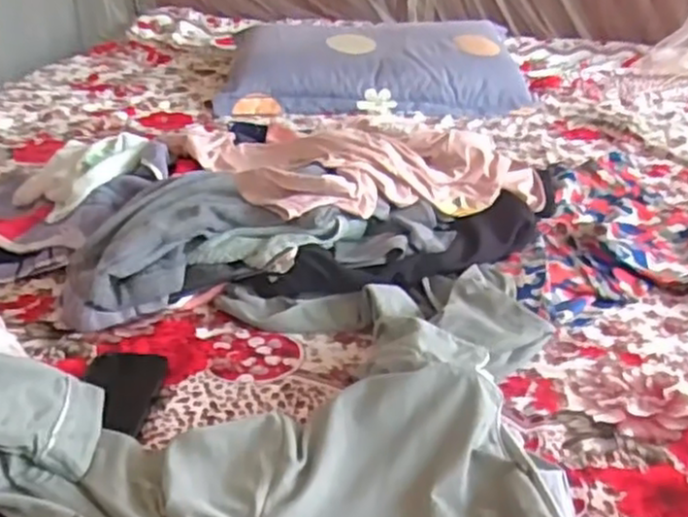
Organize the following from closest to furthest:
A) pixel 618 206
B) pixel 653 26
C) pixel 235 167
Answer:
pixel 235 167 < pixel 618 206 < pixel 653 26

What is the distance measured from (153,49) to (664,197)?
1258 millimetres

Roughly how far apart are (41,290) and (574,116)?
112.4cm

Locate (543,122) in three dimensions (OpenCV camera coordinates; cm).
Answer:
(41.1, -27.8, 148.4)

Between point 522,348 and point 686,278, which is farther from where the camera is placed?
point 686,278

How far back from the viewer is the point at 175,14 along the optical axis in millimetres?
1985

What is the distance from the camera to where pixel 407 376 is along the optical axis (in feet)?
2.12

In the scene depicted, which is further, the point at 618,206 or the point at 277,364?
the point at 618,206

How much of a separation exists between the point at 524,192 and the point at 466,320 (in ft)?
1.20

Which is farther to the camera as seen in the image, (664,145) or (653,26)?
(653,26)

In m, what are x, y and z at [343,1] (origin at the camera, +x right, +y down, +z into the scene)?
(-0.003, -0.693, 1.948)

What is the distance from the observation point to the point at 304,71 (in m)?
1.51

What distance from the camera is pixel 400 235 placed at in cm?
88.7

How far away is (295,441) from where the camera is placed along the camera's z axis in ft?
1.94

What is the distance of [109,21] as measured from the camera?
6.657ft

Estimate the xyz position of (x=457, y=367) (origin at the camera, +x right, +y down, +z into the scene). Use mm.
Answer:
(103, 99, 656)

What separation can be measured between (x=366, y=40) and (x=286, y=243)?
84.8 centimetres

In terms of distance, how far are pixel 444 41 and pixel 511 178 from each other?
66.1cm

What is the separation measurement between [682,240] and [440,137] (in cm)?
37.6

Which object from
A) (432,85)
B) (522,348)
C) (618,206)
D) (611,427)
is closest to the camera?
(611,427)

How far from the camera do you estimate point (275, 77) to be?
1.50 m

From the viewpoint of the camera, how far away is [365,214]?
0.90 m

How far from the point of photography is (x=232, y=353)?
76.5cm
